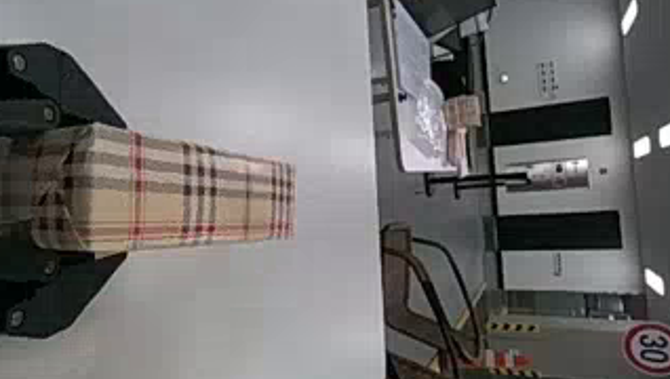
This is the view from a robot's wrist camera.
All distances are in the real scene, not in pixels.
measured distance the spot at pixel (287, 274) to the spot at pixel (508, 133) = 9.98 m.
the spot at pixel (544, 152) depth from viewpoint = 9.38 m.
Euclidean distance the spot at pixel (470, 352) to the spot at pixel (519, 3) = 9.26 m.
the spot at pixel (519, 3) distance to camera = 9.35 m.
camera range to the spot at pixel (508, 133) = 9.62 m.
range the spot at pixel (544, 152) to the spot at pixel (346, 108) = 9.80 m.
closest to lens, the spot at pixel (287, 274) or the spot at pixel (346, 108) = The spot at pixel (287, 274).
